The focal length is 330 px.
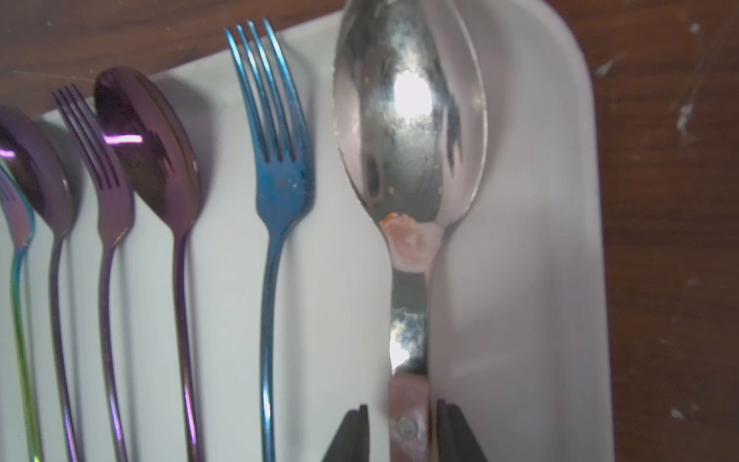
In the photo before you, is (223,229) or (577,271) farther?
(223,229)

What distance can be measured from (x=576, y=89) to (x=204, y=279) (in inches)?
5.49

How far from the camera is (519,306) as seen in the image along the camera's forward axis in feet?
0.290

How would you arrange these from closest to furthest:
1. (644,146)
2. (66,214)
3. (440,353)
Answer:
(644,146), (440,353), (66,214)

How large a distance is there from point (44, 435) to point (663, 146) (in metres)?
0.297

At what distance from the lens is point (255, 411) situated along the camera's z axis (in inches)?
5.00

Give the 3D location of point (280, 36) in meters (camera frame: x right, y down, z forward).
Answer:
(-0.027, -0.057, 0.106)

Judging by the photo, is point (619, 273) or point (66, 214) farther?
point (66, 214)

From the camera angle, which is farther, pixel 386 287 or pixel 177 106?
pixel 177 106

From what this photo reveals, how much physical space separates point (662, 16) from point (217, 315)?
162 millimetres

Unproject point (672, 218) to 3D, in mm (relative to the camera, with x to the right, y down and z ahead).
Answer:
(72, -3, 74)

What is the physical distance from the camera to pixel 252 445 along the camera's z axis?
0.419 ft

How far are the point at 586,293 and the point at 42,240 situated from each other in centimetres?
25.0

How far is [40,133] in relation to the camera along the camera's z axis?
0.159m

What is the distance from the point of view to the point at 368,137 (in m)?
0.086

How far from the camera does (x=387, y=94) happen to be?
0.082 m

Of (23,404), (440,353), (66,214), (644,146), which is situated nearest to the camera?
(644,146)

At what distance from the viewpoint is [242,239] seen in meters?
0.128

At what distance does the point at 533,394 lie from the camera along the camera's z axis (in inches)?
3.44

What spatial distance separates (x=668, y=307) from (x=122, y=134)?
17.3 centimetres

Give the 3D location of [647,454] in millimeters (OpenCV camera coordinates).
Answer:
(70, 52, 77)

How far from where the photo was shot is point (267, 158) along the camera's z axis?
0.383 ft
